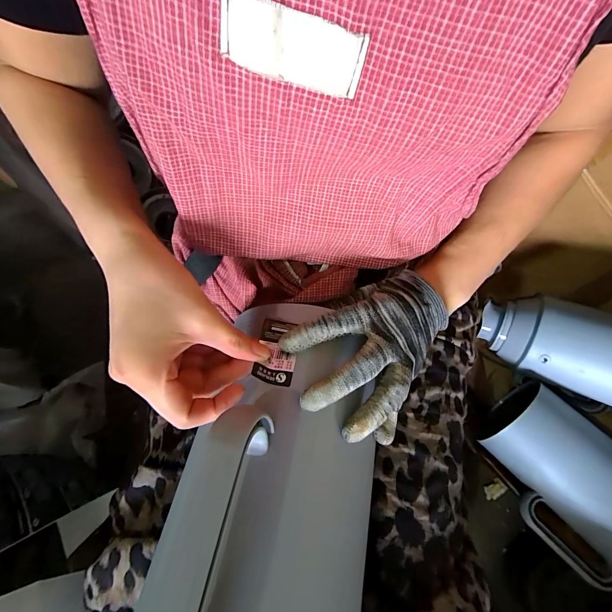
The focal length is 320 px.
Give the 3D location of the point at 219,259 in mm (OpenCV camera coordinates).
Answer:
(-95, -51, 348)

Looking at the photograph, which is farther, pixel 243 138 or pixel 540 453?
pixel 540 453

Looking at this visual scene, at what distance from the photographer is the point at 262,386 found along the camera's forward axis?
24.7 centimetres

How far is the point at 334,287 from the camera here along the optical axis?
306 millimetres

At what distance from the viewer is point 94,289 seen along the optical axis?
122.4 centimetres

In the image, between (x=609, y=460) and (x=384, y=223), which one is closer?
(x=384, y=223)

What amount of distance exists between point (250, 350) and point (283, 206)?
0.114m

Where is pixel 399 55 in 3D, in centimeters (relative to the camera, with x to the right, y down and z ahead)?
(4.1, -10.9, 13.9)

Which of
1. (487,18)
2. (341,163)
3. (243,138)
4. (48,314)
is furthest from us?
(48,314)

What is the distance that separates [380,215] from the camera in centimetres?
24.8

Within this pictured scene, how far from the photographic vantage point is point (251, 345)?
24.5 cm

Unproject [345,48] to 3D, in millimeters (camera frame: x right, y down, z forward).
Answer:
(17, -110, 137)

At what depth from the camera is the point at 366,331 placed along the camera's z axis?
0.254 metres

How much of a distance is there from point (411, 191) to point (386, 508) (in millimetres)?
257

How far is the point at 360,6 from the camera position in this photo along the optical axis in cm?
12.6

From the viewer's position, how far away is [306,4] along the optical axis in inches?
5.11

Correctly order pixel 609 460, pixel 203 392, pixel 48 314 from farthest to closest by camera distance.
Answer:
pixel 48 314
pixel 609 460
pixel 203 392

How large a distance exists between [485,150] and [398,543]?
0.289 metres

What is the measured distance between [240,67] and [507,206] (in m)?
0.272

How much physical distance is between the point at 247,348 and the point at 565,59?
0.758 ft

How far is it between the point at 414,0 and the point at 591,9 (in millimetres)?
67

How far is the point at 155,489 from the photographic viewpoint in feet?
0.964

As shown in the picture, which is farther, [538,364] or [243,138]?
[538,364]
